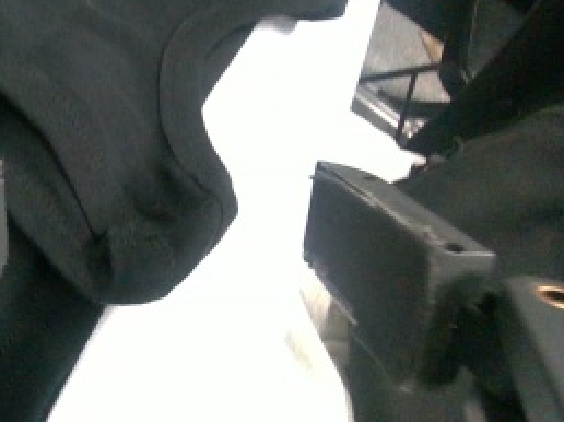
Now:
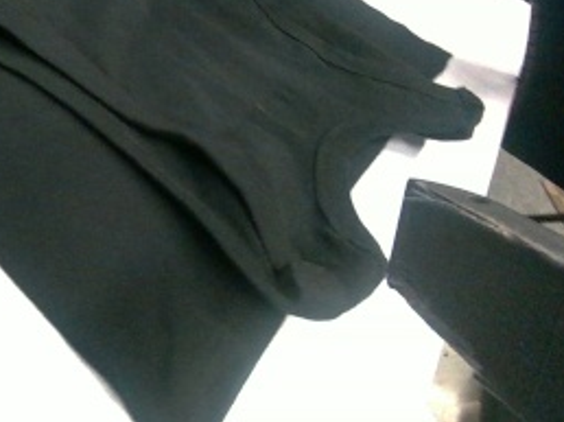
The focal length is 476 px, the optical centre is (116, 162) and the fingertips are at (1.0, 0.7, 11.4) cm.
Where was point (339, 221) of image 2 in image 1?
[186, 150]
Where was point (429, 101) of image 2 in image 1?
out of view
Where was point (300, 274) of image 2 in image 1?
[119, 244]
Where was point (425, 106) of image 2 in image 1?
out of view
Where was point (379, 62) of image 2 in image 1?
out of view
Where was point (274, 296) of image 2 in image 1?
[83, 282]
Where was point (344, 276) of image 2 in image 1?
[177, 235]
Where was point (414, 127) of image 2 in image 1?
[282, 9]
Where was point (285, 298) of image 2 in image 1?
[96, 284]
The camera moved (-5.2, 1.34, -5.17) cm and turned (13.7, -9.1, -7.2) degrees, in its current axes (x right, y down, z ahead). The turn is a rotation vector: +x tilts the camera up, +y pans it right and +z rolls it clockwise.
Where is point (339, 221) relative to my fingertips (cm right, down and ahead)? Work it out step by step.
In image 1: (186, 150)
Lens distortion: small
Without the rotation = (186, 150) rotated by (-13.7, 9.1, 7.2) degrees = (262, 282)
Shift in x = 262 - 339 = -77 px
Pixels from centre = 262 - 116 = 146 px
Depth = (focal length * move right - pixels from centre * move ahead) / shift = (476 * (-5.2) - 146 * (-5.17)) / (-77) = (-2475.2 - (-754.82)) / (-77) = -1720.38 / (-77) = 22.3 cm
Right of the camera ≈ 10.6 cm
Down from the camera ≈ 2.8 cm
From the fingertips = (right, down, depth) - fingertips = (10.6, 2.8, 22.3) - (1.0, 0.7, 11.4) = (9.6, 2.1, 10.9) cm
Between the fingers? no
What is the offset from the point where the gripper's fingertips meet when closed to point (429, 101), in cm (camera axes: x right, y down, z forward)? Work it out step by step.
In image 1: out of view, so can't triangulate
Estimated depth ≈ 27.9 cm
Right of the camera ≈ 18.6 cm
Down from the camera ≈ -3.6 cm
From the fingertips = (right, down, depth) - fingertips = (18.6, -3.6, 27.9) - (1.0, 0.7, 11.4) = (17.6, -4.3, 16.5) cm
Between the fingers? no
